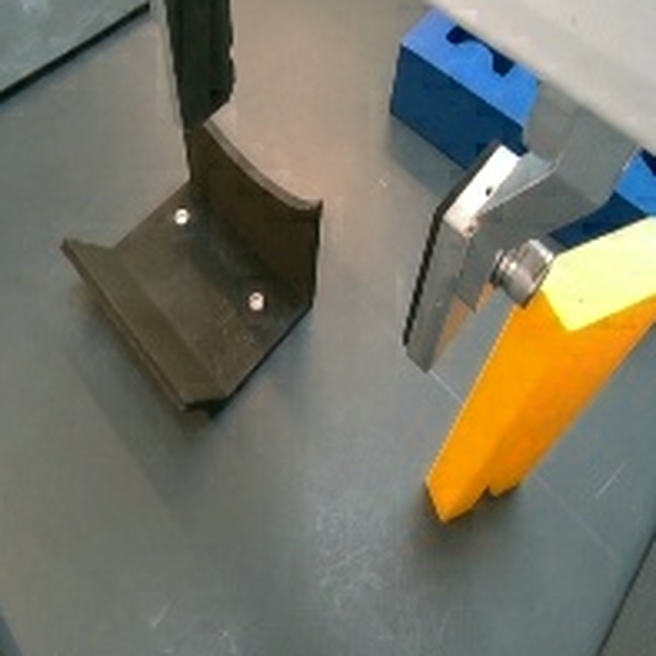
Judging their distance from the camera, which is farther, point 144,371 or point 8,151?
point 8,151

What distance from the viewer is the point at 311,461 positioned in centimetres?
30.3

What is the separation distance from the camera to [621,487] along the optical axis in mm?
314

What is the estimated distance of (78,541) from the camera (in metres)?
0.271

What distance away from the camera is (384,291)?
1.167 feet

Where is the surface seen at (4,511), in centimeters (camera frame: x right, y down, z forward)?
(-17.8, 7.6, 27.3)

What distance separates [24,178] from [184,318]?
165mm

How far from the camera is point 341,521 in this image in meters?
0.291

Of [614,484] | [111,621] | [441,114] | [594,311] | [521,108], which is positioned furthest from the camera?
[441,114]

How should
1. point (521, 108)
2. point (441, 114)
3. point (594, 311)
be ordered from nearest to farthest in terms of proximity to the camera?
1. point (594, 311)
2. point (521, 108)
3. point (441, 114)

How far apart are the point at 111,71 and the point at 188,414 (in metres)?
0.258

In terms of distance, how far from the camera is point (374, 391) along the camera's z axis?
32.4cm

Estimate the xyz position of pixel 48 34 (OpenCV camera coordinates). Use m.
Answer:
(-0.238, -0.187, 0.413)

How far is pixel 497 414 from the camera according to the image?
22.1cm

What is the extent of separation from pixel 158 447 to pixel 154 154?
0.183m

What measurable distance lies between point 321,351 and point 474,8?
26.3cm

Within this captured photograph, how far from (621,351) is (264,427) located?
184 millimetres

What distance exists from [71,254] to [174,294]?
66 millimetres

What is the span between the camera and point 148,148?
1.287ft

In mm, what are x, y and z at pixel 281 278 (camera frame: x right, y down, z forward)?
(-31, -25, 344)

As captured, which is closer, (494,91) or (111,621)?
(111,621)

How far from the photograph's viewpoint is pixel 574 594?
0.287 meters
